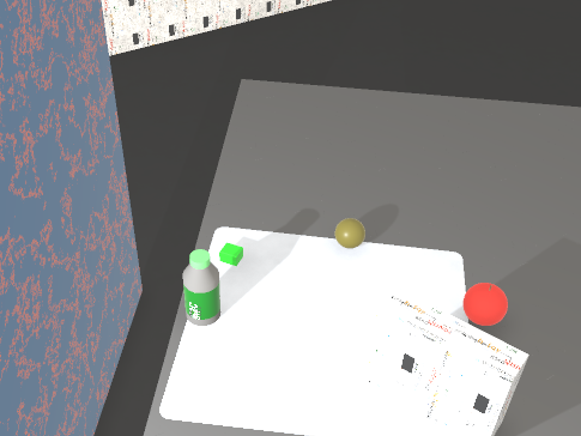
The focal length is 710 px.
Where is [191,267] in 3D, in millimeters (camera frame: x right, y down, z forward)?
(-149, 75, 1070)

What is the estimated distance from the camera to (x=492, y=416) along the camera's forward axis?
36.08 inches

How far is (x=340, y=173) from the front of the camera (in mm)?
1456

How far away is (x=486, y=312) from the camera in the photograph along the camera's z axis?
1104mm

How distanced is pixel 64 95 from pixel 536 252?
975mm

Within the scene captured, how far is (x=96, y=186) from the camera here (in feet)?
5.63

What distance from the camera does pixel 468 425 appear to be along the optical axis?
0.95m

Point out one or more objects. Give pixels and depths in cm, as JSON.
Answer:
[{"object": "ball", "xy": [350, 232], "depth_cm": 124.2}, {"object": "block", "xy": [231, 254], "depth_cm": 122.0}, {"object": "bottle", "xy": [201, 289], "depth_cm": 107.2}]

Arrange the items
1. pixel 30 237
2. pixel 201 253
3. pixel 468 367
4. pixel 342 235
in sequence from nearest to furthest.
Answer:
pixel 468 367, pixel 201 253, pixel 342 235, pixel 30 237

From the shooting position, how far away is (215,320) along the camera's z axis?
1.13 metres

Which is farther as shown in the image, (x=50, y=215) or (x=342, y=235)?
(x=50, y=215)

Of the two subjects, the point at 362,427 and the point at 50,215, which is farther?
the point at 50,215

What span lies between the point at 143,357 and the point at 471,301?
47.15 inches

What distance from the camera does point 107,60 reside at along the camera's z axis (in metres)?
1.73

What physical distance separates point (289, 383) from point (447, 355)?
0.25m

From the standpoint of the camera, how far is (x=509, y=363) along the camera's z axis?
89.2 centimetres

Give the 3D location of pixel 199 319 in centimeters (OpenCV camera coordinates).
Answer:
(-14.2, 15.8, 111.4)

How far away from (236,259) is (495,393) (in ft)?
1.66
